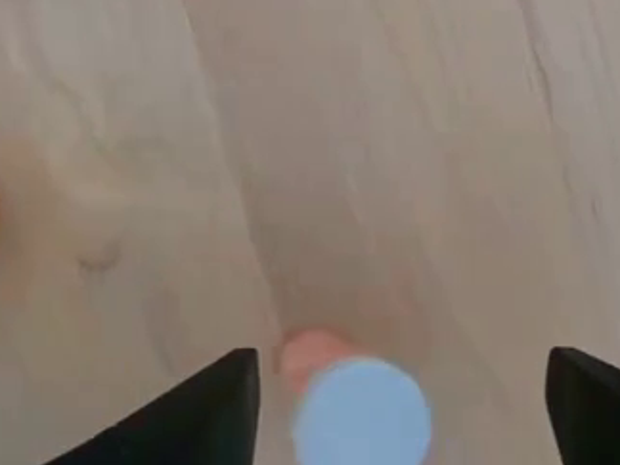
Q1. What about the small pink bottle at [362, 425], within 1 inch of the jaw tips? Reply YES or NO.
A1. YES.

